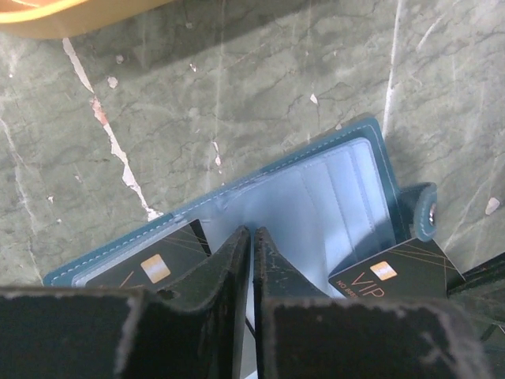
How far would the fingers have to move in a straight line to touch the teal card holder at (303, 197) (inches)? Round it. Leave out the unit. 1
